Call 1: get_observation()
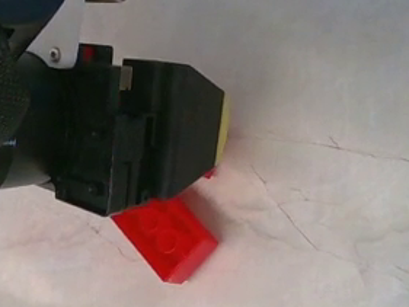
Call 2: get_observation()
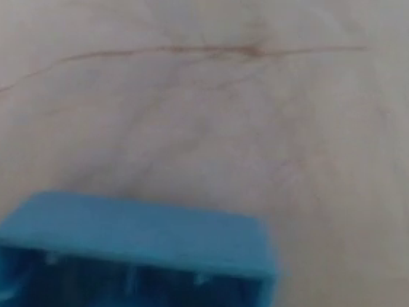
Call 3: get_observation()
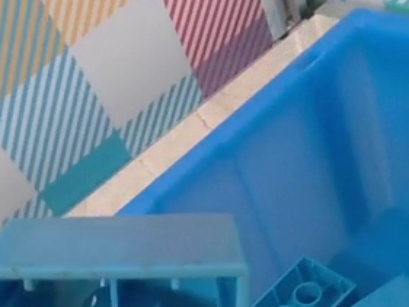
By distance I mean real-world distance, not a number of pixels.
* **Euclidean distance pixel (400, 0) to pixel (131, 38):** 20.5 centimeters.
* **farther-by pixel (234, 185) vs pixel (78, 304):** 17.1 centimeters.
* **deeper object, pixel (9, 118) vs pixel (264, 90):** Pixel (9, 118).
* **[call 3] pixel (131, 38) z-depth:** 47.4 centimeters.
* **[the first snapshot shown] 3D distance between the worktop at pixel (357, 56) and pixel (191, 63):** 9.4 centimeters.
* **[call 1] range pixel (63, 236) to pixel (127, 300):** 6.6 centimeters.
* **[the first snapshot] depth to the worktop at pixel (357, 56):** 30.4 centimeters.
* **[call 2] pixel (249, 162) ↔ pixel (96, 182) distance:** 2.2 centimeters.
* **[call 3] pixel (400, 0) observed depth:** 47.3 centimeters.
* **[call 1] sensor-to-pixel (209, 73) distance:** 34.0 centimeters.
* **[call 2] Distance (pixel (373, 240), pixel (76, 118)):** 4.5 centimeters.
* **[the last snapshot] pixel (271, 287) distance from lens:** 28.0 centimeters.
